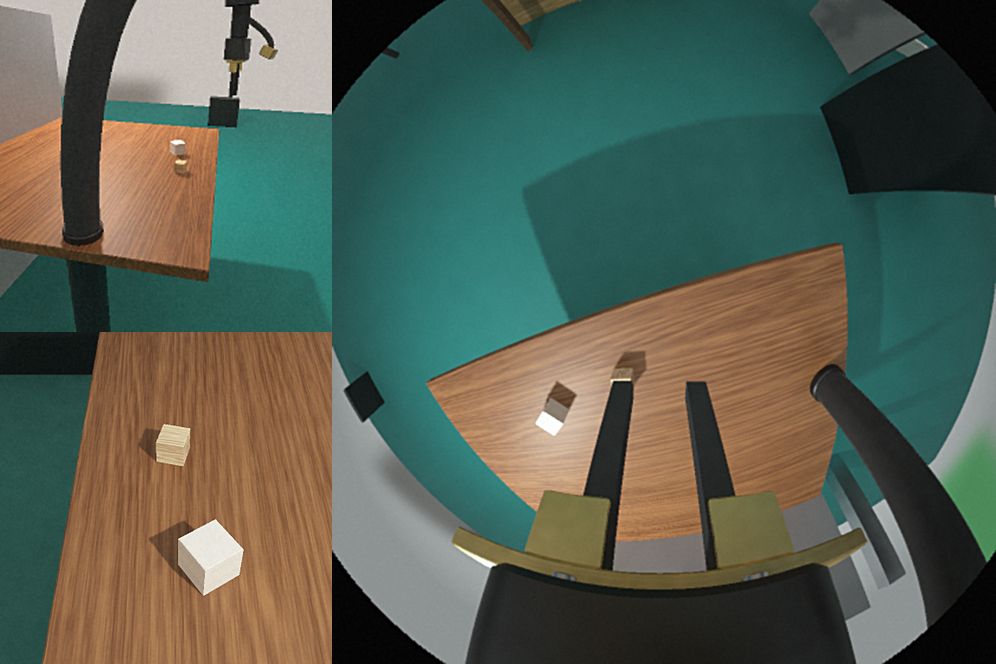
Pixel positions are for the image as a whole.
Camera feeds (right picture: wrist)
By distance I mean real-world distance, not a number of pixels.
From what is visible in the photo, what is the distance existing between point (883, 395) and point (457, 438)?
357.9 cm

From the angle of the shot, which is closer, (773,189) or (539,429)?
(539,429)

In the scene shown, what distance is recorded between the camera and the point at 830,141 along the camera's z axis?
2.504 feet

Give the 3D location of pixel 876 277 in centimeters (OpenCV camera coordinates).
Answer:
(122.3, -31.0, 102.6)

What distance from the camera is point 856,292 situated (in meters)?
1.060

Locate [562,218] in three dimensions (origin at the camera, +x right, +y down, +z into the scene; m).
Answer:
(-0.436, -0.492, 0.924)

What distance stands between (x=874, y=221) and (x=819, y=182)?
1.418 feet

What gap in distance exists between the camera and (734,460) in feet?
1.777

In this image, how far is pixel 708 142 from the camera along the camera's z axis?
2.667ft

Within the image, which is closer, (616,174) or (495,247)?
(616,174)

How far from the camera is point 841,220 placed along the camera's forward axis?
92.0 cm

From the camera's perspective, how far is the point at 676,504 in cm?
62.0

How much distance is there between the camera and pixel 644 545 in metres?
0.722

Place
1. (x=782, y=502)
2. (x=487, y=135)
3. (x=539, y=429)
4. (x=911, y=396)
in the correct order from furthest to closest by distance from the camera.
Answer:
(x=911, y=396)
(x=487, y=135)
(x=782, y=502)
(x=539, y=429)

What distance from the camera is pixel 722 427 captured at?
1.621 feet

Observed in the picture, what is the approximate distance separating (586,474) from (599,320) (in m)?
0.434

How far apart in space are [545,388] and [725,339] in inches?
14.25
